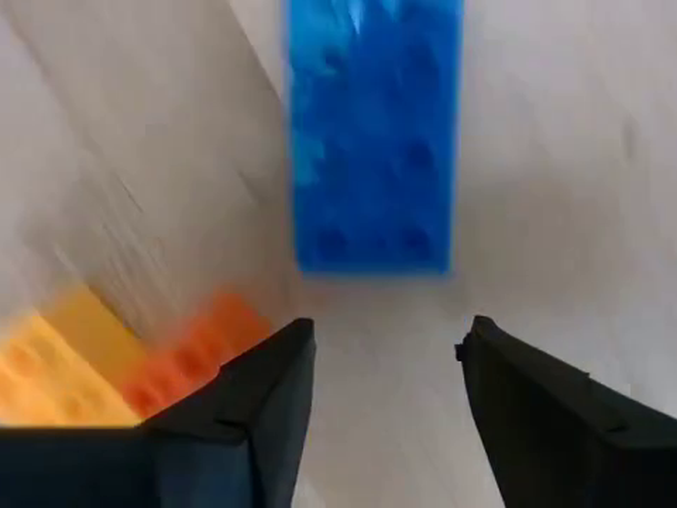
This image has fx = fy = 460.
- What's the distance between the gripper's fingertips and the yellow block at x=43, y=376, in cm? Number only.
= 8.2
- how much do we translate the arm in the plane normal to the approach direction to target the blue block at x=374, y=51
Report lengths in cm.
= left by 0.6, then up by 6.2
